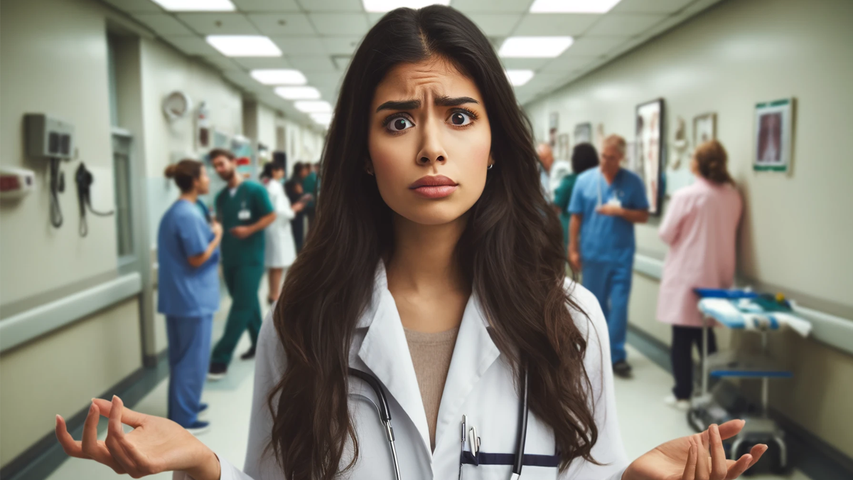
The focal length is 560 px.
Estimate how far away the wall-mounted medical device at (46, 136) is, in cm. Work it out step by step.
Edge pixels: (25, 135), (73, 135)
Real span ≈ 24.7 cm
Span in the image = 73 − 25 = 48 px
Depth = focal length × real span ÷ span in the image = 560 × 24.7 ÷ 48 = 288.2 cm
